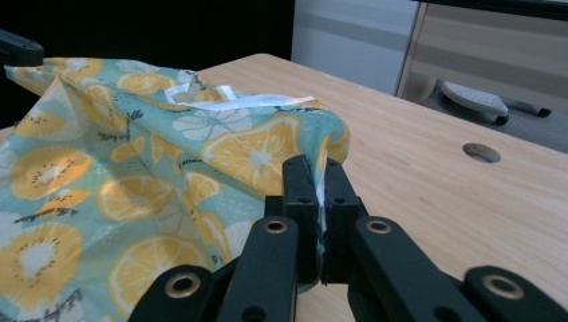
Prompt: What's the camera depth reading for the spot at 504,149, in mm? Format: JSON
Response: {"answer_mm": 422}

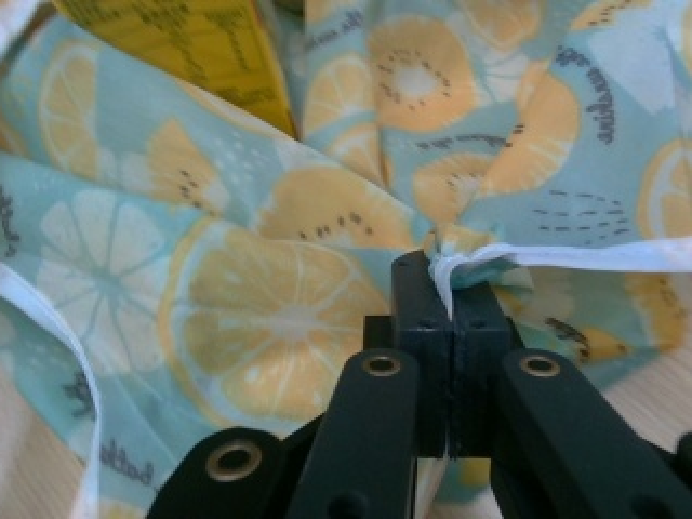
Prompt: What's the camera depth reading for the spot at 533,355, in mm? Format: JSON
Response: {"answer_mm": 71}

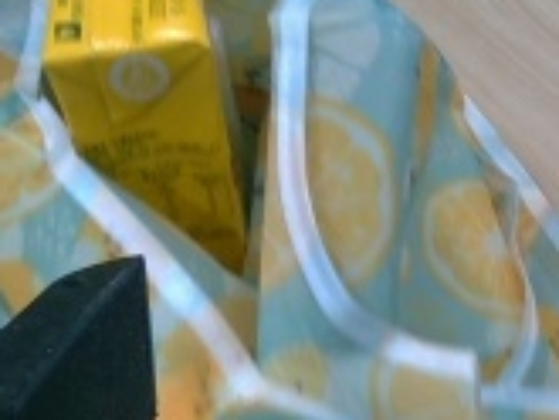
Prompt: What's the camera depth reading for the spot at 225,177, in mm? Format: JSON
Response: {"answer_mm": 205}

